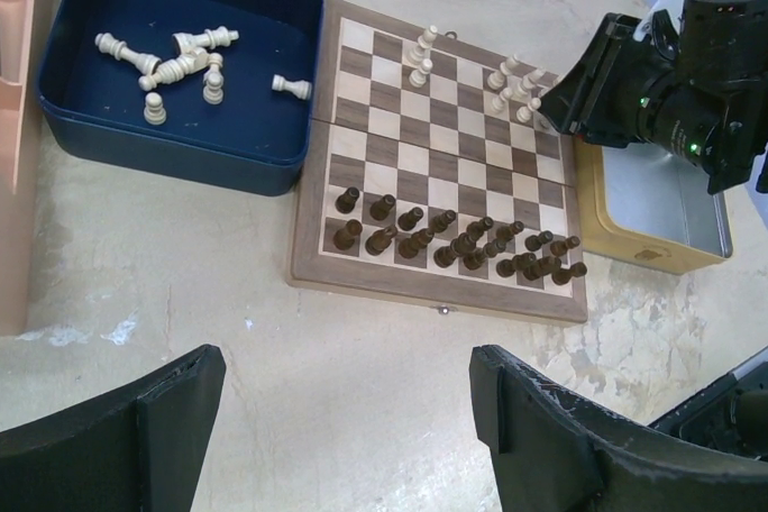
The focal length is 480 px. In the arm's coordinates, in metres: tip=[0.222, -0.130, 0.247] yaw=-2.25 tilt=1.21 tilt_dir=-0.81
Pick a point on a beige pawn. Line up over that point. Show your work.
Beige pawn: pixel (113, 47)
Going straight down, the gripper lands at: (256, 410)
Gap right in the image ≈ -0.140 m
Gap up in the image ≈ 0.272 m
Image right, in the arm's axes = (cos(yaw), sin(yaw)) = (cos(-2.25), sin(-2.25)) = (-0.628, -0.778)
Image up, in the arm's axes = (-sin(yaw), cos(yaw)) = (0.778, -0.628)
Move = gap right × image right + gap up × image up = -0.140 × (-0.628, -0.778) + 0.272 × (0.778, -0.628) = (0.300, -0.062) m
Goal = tip + move = (0.222, -0.130) + (0.300, -0.062) = (0.522, -0.192) m
Distance to move = √(0.300² + (-0.062)²) = 0.306 m
Lined up already (within 0.02 m)? 0.306 ≥ 0.02, so no
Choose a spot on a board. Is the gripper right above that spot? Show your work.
Board: pixel (418, 145)
Going straight down, the gripper lands at: (256, 410)
Gap right in the image ≈ 0.122 m
Gap up in the image ≈ 0.240 m
Image right, in the arm's axes = (cos(yaw), sin(yaw)) = (cos(-2.25), sin(-2.25)) = (-0.628, -0.778)
Image up, in the arm's axes = (-sin(yaw), cos(yaw)) = (0.778, -0.628)
Move = gap right × image right + gap up × image up = 0.122 × (-0.628, -0.778) + 0.240 × (0.778, -0.628) = (0.110, -0.246) m
Goal = tip + move = (0.222, -0.130) + (0.110, -0.246) = (0.332, -0.376) m
Distance to move = √(0.110² + (-0.246)²) = 0.269 m
Lined up (within 0.02 m)? 0.269 ≥ 0.02, so no
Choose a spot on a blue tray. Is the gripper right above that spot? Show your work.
Blue tray: pixel (193, 148)
Going straight down, the gripper lands at: (256, 410)
Gap right in the image ≈ -0.067 m
Gap up in the image ≈ 0.174 m
Image right, in the arm's axes = (cos(yaw), sin(yaw)) = (cos(-2.25), sin(-2.25)) = (-0.628, -0.778)
Image up, in the arm's axes = (-sin(yaw), cos(yaw)) = (0.778, -0.628)
Move = gap right × image right + gap up × image up = -0.067 × (-0.628, -0.778) + 0.174 × (0.778, -0.628) = (0.177, -0.057) m
Goal = tip + move = (0.222, -0.130) + (0.177, -0.057) = (0.399, -0.187) m
Distance to move = √(0.177² + (-0.057)²) = 0.186 m
Lined up (within 0.02 m)? 0.186 ≥ 0.02, so no
